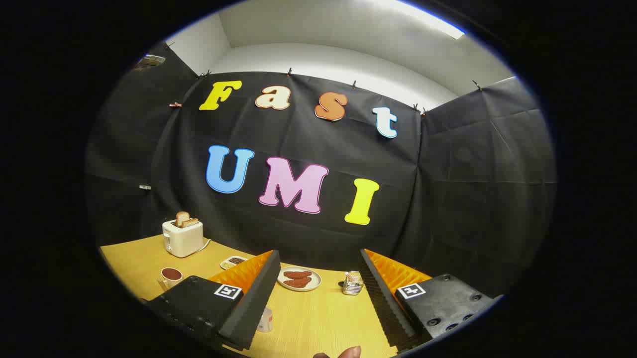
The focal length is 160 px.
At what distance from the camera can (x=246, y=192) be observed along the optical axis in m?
0.833

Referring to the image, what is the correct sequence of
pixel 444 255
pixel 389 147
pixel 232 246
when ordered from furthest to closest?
pixel 389 147 > pixel 232 246 > pixel 444 255

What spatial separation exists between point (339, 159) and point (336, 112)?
1.189 feet

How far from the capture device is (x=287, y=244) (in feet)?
2.757

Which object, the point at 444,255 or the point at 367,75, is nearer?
the point at 444,255

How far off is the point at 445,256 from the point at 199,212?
56.29 inches

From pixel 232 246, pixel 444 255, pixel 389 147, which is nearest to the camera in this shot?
pixel 444 255

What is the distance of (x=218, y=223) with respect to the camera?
0.804m

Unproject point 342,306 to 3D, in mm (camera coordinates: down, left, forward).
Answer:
(515, -70, 438)

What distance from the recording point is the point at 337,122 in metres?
0.915

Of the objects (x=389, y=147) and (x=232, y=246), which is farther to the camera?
(x=389, y=147)

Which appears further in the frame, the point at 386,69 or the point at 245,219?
the point at 386,69

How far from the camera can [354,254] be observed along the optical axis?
2.880 ft

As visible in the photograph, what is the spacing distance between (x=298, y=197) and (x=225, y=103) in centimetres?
90.4

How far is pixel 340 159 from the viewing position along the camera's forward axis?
899 millimetres

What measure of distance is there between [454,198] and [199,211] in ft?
4.829

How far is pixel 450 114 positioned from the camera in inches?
28.55

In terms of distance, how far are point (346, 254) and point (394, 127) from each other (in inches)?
38.42

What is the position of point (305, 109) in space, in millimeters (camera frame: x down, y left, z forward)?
(-536, 110, 895)

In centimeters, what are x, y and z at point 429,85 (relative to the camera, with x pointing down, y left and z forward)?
(-115.6, -107.5, 106.3)

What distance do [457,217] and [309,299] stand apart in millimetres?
804

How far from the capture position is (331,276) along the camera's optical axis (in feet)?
2.257

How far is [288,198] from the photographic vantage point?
854 millimetres
